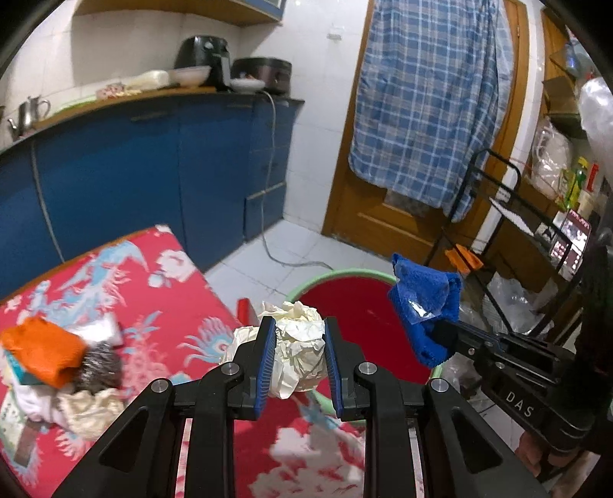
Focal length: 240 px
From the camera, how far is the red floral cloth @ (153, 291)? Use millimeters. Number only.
260

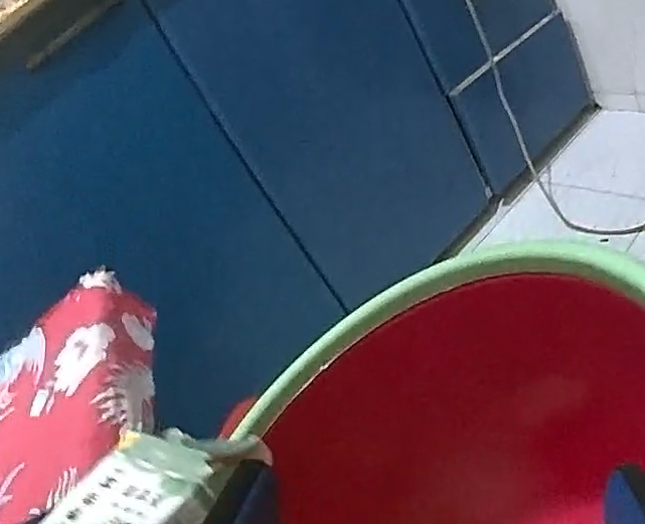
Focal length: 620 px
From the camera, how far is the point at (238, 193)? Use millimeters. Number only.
917

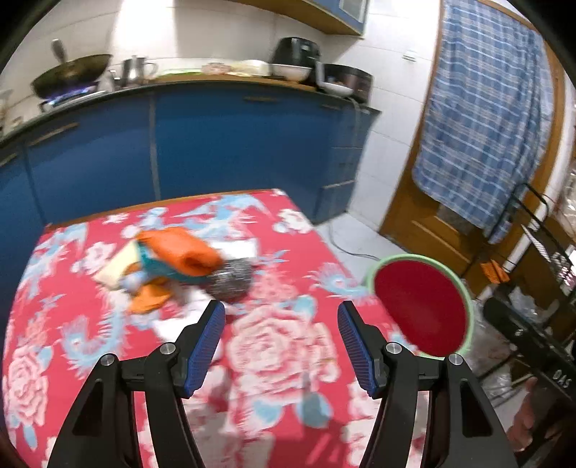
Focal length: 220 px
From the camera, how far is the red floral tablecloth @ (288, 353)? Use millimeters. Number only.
212

